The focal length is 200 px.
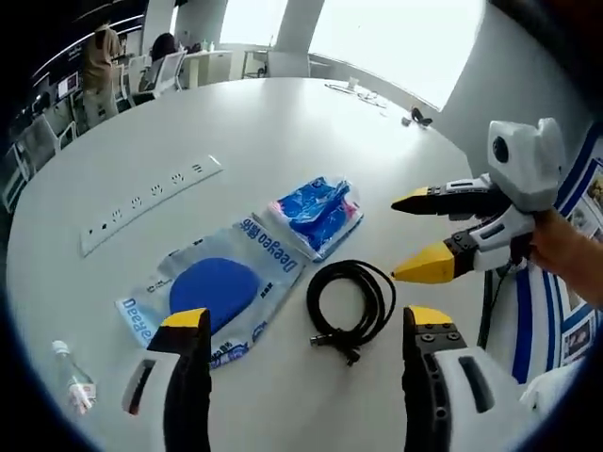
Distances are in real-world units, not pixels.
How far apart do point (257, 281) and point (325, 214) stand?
5.24 inches

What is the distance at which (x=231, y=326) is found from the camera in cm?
17.5

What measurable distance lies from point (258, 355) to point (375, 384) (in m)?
0.141

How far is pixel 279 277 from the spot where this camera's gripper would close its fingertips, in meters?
0.090

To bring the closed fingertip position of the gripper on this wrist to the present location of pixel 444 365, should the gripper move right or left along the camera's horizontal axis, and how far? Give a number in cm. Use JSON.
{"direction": "right", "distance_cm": 5.3}

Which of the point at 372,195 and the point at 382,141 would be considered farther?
the point at 382,141

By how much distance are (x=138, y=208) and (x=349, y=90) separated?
129.0cm

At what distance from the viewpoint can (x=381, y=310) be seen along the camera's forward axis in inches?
8.82

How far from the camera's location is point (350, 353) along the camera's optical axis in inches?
7.01

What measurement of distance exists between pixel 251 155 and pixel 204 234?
0.630ft

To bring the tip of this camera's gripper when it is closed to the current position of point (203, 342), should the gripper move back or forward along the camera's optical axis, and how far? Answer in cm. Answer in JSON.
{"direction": "back", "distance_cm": 4.8}

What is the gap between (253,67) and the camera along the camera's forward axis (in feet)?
6.895

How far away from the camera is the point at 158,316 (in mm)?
147

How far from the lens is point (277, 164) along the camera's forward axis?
0.359 m

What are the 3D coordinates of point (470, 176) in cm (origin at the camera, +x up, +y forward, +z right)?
(25.6, 76.8, 87.4)

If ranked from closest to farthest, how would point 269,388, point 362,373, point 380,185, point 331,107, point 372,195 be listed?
point 269,388, point 362,373, point 372,195, point 380,185, point 331,107

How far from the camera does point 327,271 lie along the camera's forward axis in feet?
0.780

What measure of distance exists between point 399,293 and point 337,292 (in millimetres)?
97

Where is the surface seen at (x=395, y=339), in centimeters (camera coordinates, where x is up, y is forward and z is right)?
(-14.9, 20.7, 11.4)

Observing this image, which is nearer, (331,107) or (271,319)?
(271,319)

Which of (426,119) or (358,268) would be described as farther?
(426,119)

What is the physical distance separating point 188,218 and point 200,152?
0.168m

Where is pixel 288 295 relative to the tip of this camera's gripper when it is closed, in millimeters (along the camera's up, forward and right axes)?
(-31, 93, -18)

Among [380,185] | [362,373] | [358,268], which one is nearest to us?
[362,373]

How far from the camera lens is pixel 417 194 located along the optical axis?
0.194m

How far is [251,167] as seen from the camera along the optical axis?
0.336 metres

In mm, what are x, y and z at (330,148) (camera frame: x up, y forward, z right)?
(182, 449, 56)
